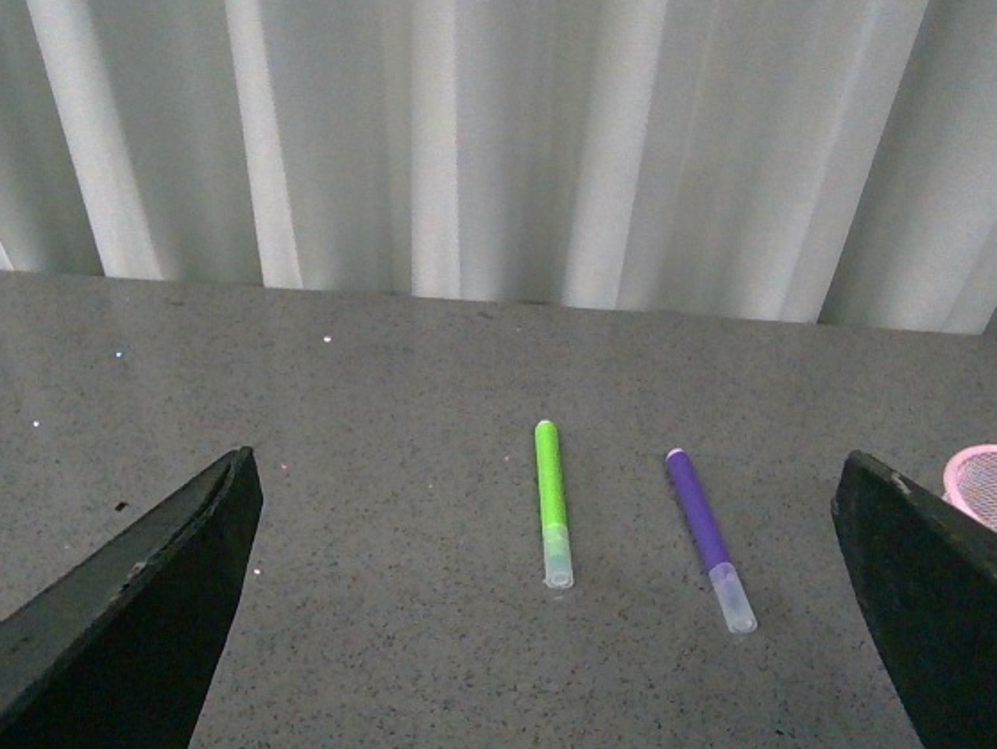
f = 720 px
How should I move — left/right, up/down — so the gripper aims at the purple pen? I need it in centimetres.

Go 13.3 cm to the right and 25.6 cm down.

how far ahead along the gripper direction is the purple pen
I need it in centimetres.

The purple pen: 21.6 cm.

